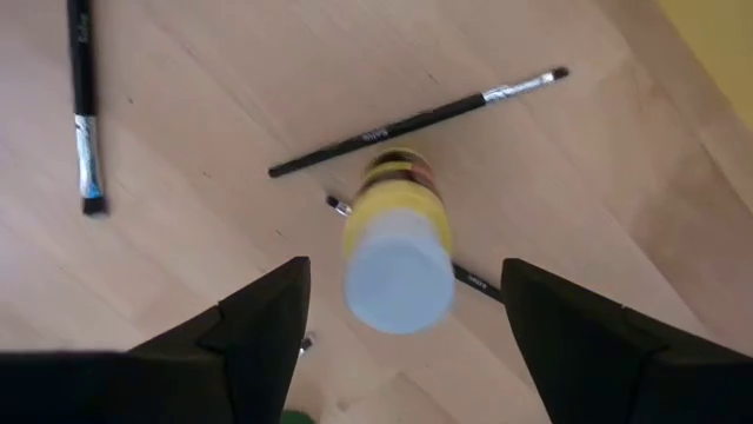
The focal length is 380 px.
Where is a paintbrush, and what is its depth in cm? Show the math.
Position in the image: (414, 121)
Endpoints: (268, 173), (567, 69)
Size in the image = √((567 − 268)² + (173 − 69)²) = 317 px
Real size ≈ 14.1 cm
Depth = focal length × real size ÷ size in the image = 380 × 14.1 ÷ 317 = 16.9 cm
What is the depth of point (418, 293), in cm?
9.1
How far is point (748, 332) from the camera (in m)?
0.199
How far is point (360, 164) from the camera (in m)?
0.182
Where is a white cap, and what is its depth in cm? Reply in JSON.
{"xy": [398, 262], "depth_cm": 8.8}
